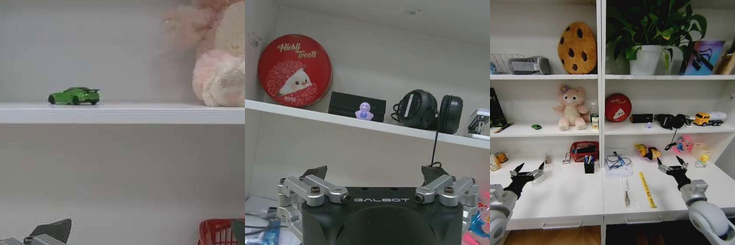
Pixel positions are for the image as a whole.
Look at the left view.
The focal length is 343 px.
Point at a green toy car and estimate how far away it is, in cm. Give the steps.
Location: (74, 95)
Opposite edges: (48, 95), (99, 95)
Size in pixels = 99 - 48 = 51 px
Real size: about 7.6 cm
Depth = focal length * real size / size in pixels = 343 * 7.6 / 51 = 51.1 cm
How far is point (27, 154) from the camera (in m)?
0.67
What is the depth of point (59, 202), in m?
0.68
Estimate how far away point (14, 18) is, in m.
0.62
